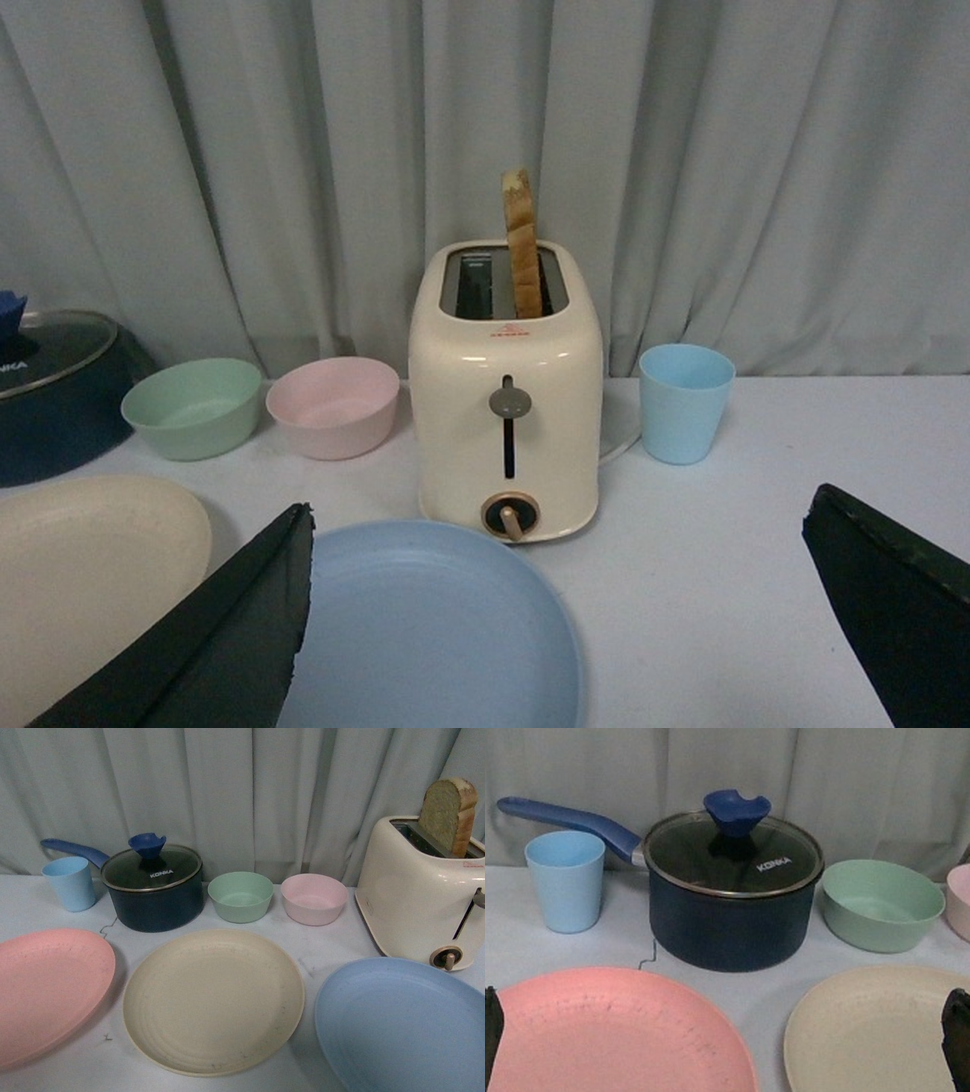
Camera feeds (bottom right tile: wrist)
In this image, the depth of pixel x=757, y=952 is roughly 503 millimeters.
From the lens, the pink plate at pixel x=608, y=1081 is about 392 millimeters away.
Measured point to point, pixel x=939, y=946 and the pink plate at pixel x=608, y=1081 are 363 millimeters apart.
The segment joining pixel x=878, y=793 and pixel x=829, y=888 has a length of 112 millimeters.
Looking at pixel x=547, y=906 and pixel x=829, y=888, what sits nearer the lens is pixel x=547, y=906.
The z-distance from the camera to pixel x=963, y=765 is 585 millimeters.
